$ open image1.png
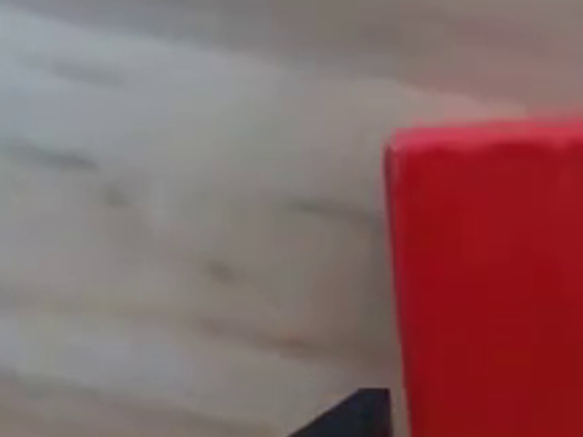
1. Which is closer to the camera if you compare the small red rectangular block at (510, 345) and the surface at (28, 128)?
the small red rectangular block at (510, 345)
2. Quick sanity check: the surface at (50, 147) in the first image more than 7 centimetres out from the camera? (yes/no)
yes
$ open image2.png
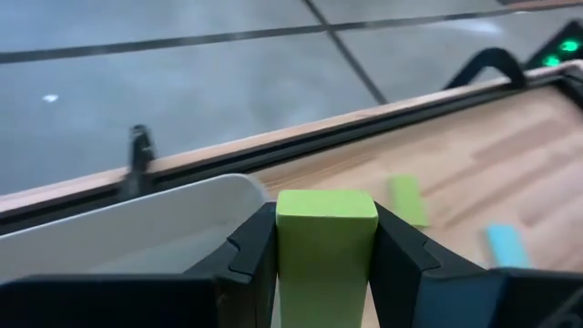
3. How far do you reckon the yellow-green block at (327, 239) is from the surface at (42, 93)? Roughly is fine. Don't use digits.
one hundred sixty-four centimetres
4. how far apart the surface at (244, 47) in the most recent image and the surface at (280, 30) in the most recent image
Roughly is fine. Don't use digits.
thirty-two centimetres
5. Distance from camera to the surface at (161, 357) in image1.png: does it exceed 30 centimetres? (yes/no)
no
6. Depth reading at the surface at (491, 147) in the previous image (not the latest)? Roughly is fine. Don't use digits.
eleven centimetres
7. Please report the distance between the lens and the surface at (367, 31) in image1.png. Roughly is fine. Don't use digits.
thirteen centimetres
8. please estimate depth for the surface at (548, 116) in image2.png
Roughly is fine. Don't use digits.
fifty-one centimetres
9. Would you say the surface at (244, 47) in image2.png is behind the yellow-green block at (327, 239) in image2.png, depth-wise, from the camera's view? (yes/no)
yes
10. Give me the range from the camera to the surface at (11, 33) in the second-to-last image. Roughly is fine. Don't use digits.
fourteen centimetres
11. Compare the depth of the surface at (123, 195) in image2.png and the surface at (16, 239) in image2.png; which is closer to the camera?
the surface at (16, 239) in image2.png
